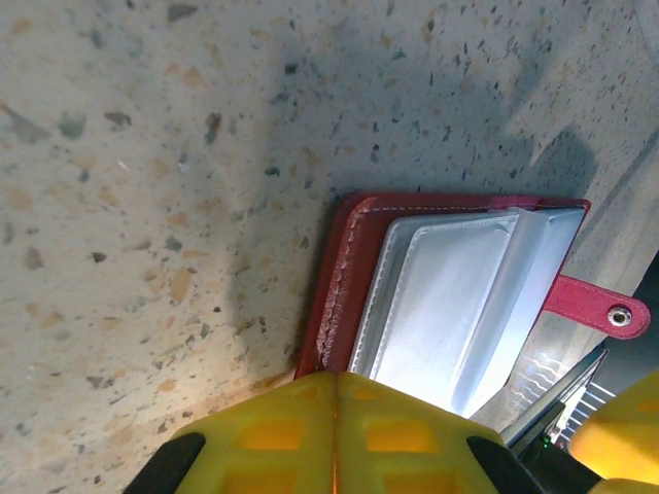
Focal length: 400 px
point (x=174, y=285) depth (from camera) ... 6.2 cm
deeper of point (x=137, y=315) and point (x=524, y=448) ... point (x=524, y=448)
point (x=347, y=81) depth estimate ... 6.8 cm
more remote of point (x=622, y=211) and point (x=417, y=25) ... point (x=622, y=211)
